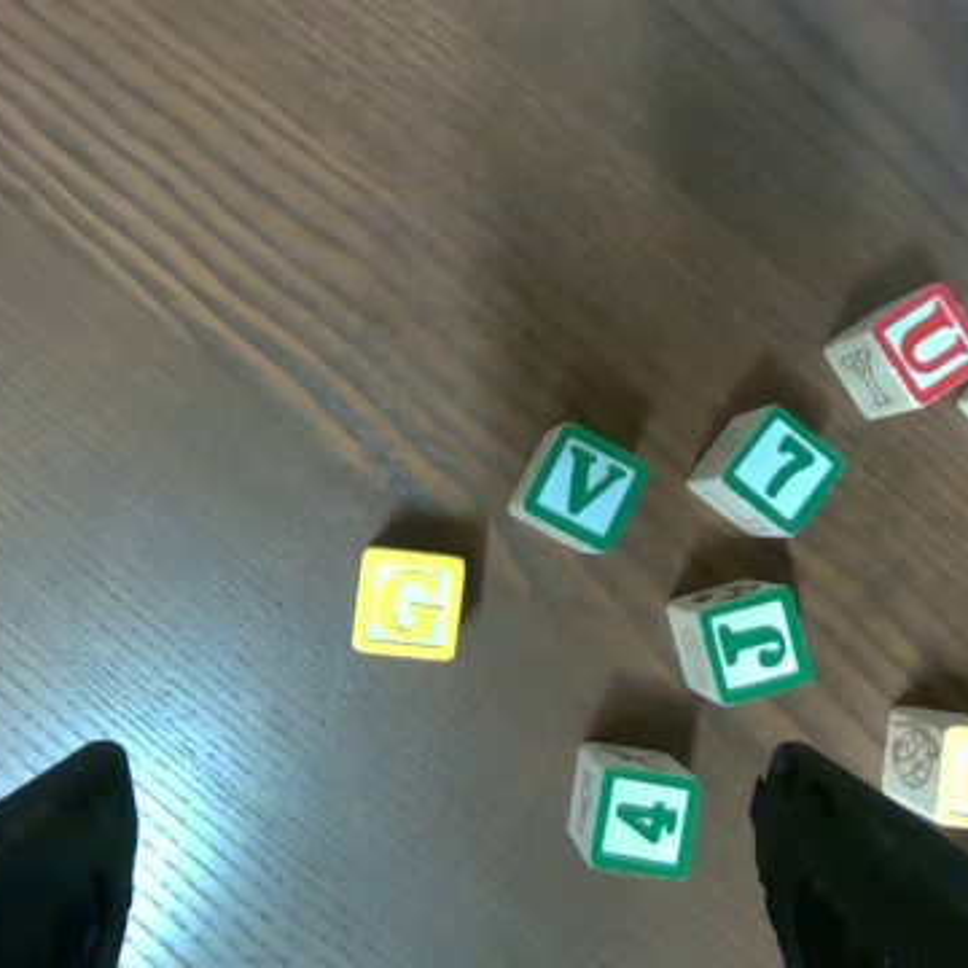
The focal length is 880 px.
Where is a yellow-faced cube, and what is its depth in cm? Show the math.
Pixel: (412, 579)
Opposite edges: (403, 658), (415, 551)
Size in the image = √((415 − 403)² + (658 − 551)²) = 108 px
Actual size ≈ 3.1 cm
Depth = focal length × actual size / size in the image = 880 × 3.1 / 108 = 25.3 cm
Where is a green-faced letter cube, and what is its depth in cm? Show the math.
Pixel: (770, 469)
Opposite edges: (719, 436), (817, 512)
Size in the image = √((817 − 719)² + (512 − 436)²) = 124 px
Actual size ≈ 3.8 cm
Depth = focal length × actual size / size in the image = 880 × 3.8 / 124 = 27.0 cm
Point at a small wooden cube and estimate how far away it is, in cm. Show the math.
Pixel: (638, 791)
Opposite edges: (626, 871), (643, 751)
Size in the image = √((643 − 626)² + (871 − 751)²) = 121 px
Actual size ≈ 3.4 cm
Depth = focal length × actual size / size in the image = 880 × 3.4 / 121 = 24.7 cm
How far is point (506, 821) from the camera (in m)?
0.28
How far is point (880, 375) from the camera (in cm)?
27.5
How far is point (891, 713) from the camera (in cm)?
29.2
